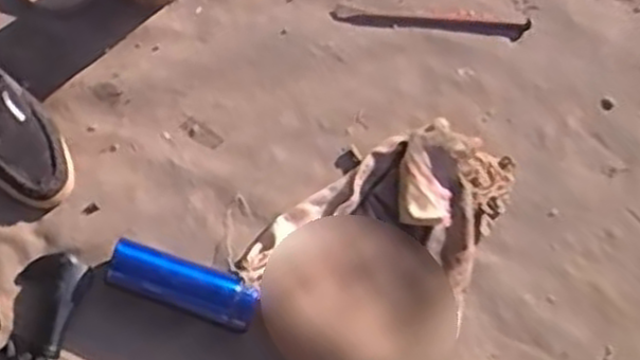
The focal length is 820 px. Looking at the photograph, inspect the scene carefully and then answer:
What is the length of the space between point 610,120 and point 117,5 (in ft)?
2.20

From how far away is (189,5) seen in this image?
1104 mm

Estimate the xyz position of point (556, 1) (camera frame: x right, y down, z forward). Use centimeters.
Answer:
(33.1, -25.7, 124.6)

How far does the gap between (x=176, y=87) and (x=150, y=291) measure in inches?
11.01

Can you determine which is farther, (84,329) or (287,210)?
(287,210)

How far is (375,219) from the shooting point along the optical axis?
3.426ft

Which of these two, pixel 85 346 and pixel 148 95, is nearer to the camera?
pixel 85 346

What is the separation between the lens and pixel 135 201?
993mm

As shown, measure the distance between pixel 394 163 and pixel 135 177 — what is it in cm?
32.7

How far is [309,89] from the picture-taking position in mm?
1110

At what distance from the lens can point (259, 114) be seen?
1.07 m

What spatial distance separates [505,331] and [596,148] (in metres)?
0.28

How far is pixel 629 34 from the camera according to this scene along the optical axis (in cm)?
121.9

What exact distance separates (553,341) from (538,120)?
288 mm

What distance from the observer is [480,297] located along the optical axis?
3.503 ft

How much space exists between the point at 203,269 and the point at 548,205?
451mm

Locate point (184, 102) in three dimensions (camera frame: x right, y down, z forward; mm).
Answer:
(-177, -102, 1054)

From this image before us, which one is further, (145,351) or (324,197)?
(324,197)

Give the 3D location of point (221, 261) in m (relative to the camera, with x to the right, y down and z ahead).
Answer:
(-0.120, 0.098, 0.987)

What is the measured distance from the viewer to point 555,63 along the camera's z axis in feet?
3.87

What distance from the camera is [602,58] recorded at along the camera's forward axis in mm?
1183
